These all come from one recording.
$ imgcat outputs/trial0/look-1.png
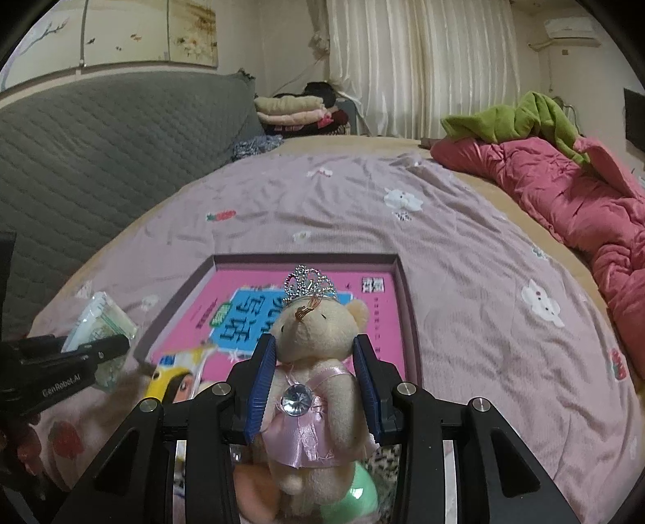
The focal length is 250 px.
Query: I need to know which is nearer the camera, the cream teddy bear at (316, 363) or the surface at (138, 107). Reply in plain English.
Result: The closer one is the cream teddy bear at (316, 363).
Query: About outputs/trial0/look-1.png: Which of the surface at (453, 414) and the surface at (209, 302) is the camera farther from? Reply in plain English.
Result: The surface at (209, 302) is the more distant one.
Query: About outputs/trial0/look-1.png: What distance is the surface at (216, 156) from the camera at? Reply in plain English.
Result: Depth: 1129 mm.
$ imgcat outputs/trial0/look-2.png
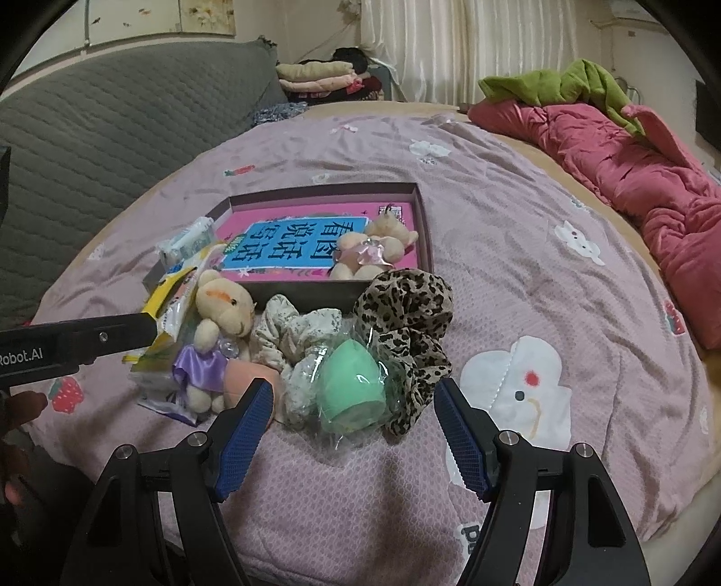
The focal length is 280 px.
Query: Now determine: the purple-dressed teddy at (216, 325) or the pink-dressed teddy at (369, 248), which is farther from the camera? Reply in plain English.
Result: The pink-dressed teddy lies farther out.
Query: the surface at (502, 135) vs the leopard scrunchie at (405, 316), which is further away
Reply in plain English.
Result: The surface at (502, 135), I'd say.
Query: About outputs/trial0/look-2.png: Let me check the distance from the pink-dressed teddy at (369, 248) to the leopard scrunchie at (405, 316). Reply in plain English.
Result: That's roughly 79 mm.
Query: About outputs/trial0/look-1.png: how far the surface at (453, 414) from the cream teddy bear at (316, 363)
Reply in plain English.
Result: Close to 66 mm.
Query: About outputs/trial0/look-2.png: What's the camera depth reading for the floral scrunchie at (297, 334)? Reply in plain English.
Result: Somewhere near 182 mm.
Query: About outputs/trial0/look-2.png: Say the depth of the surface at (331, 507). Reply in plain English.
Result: Close to 131 mm.
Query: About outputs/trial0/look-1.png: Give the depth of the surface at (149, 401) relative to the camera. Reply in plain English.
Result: That's 58 mm.
